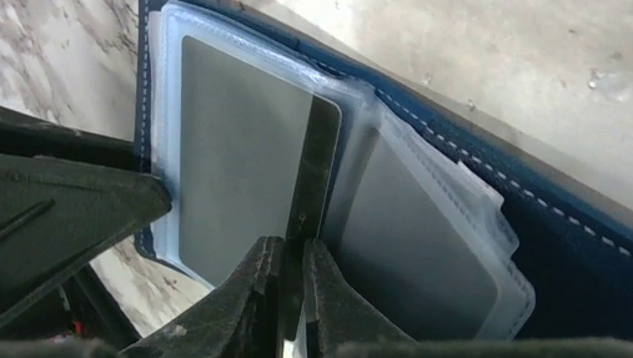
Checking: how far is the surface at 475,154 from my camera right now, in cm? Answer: ~10.8 centimetres.
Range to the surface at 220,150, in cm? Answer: ~15.8 centimetres.
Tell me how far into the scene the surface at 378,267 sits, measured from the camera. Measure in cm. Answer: ~13.3 centimetres.
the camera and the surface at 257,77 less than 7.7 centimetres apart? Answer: Nope.
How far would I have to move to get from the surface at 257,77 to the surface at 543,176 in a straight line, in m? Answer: ~0.073 metres.
